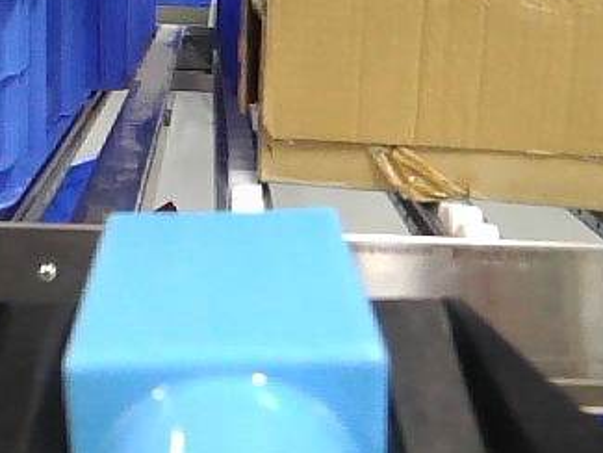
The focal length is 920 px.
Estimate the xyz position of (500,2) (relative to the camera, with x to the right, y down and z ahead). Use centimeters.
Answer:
(12.7, -14.4, 58.8)

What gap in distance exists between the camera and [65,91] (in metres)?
0.73

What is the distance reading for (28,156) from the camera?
604 millimetres

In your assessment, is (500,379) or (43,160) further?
(43,160)

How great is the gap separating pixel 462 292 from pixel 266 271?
16.87 inches

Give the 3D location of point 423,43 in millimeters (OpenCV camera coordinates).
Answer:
(80, -120, 597)

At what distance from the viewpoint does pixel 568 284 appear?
519 millimetres

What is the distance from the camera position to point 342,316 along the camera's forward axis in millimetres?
92

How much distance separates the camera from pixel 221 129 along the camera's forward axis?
2.451 feet

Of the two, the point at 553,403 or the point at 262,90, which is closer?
the point at 553,403

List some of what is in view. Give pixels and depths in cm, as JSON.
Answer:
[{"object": "light blue block", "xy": [227, 336], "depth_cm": 8.8}, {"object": "cardboard box", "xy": [492, 45], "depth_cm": 59.7}]

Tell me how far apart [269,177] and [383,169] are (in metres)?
0.08

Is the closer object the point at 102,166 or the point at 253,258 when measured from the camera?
the point at 253,258

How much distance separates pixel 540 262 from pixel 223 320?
1.466ft

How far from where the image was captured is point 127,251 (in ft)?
0.34

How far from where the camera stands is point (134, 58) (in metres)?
0.97

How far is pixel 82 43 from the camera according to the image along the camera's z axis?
801 millimetres

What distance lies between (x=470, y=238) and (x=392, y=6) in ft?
0.55
